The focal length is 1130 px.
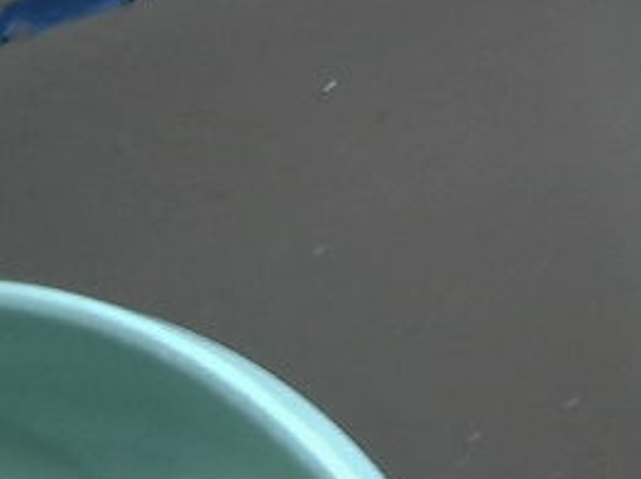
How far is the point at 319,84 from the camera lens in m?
0.291

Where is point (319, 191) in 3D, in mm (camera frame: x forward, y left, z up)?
(295, 0, 13)

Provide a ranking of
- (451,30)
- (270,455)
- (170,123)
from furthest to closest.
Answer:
(170,123)
(451,30)
(270,455)

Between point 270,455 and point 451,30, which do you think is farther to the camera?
point 451,30

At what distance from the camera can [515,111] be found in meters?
0.280

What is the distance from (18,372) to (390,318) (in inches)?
4.94

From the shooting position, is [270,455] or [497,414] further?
[497,414]

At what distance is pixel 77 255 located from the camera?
31.3cm

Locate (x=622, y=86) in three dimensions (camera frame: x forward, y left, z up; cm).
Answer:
(27.3, -7.4, 3.8)

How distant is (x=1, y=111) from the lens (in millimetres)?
313

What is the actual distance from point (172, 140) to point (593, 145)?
4.33 inches

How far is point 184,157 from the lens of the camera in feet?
0.992

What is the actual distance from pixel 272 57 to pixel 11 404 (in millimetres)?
131

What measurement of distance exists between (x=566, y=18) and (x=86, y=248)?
0.142 metres

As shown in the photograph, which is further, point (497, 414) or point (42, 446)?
point (497, 414)

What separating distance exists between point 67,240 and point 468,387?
11.5cm

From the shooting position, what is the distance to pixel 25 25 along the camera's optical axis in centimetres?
30.7

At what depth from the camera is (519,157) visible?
28.1cm

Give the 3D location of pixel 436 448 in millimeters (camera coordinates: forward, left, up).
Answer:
(298, -30, -54)

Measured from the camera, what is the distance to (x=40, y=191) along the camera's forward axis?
313 millimetres

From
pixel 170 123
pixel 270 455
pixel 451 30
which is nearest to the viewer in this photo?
pixel 270 455

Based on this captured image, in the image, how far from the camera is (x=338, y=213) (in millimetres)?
295

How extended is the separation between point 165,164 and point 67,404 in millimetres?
121
